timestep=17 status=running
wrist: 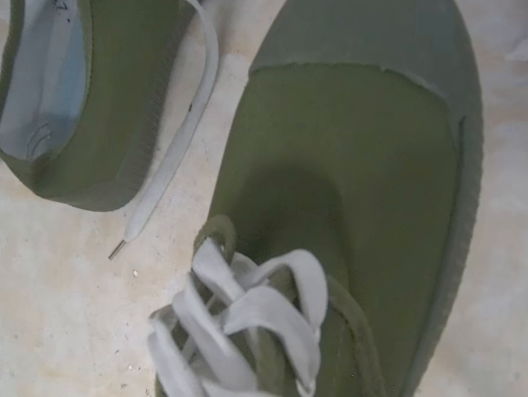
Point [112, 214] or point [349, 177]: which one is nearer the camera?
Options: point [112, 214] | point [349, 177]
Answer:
point [349, 177]
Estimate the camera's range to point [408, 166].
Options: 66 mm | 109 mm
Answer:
109 mm
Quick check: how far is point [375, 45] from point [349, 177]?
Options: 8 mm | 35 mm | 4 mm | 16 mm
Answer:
35 mm
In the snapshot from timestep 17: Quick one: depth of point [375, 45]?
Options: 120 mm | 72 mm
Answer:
120 mm
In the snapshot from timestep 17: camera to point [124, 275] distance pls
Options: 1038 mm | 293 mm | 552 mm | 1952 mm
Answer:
293 mm
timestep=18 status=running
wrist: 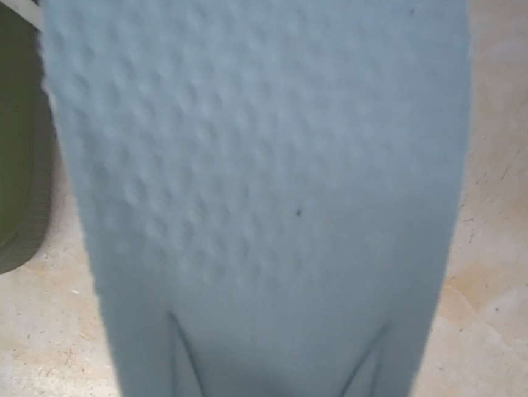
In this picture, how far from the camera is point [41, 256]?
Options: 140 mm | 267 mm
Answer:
267 mm
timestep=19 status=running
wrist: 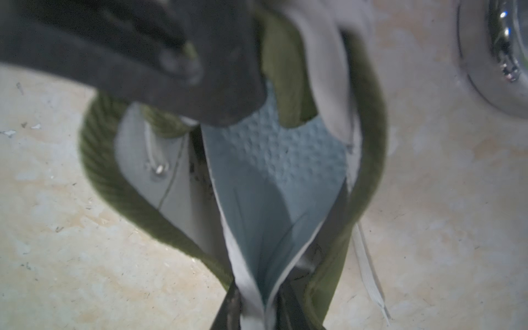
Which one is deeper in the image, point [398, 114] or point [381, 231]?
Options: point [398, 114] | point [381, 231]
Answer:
point [381, 231]
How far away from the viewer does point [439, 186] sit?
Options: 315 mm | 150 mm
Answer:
150 mm
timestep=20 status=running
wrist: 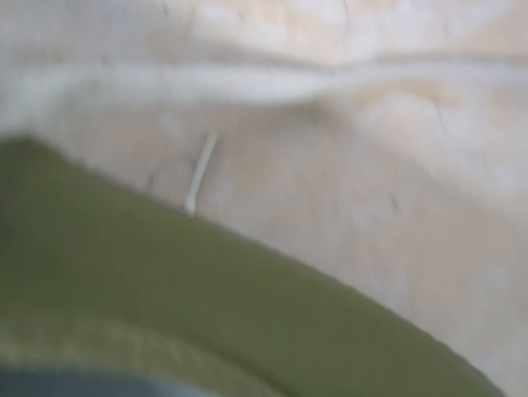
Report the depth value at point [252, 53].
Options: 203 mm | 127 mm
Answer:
127 mm
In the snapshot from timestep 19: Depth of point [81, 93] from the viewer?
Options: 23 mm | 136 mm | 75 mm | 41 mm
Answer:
136 mm
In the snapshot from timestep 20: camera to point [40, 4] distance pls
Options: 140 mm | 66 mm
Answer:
140 mm
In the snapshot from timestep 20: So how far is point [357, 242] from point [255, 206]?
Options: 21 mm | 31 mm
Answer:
31 mm
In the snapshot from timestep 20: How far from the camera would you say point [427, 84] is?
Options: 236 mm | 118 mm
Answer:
118 mm
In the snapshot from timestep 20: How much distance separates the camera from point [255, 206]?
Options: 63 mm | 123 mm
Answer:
123 mm
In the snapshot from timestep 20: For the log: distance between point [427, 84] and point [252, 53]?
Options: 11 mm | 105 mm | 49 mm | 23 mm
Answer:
49 mm
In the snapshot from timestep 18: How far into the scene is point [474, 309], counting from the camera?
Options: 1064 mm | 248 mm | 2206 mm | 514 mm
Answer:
248 mm
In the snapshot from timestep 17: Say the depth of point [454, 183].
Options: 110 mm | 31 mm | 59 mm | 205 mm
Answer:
110 mm
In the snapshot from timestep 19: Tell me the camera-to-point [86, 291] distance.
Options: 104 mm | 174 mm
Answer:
174 mm
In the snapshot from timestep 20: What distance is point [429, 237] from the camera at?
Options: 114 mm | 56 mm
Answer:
114 mm
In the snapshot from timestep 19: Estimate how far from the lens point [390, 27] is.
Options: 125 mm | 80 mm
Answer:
125 mm
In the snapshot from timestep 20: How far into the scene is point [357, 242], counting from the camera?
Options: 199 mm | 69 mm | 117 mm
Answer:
117 mm
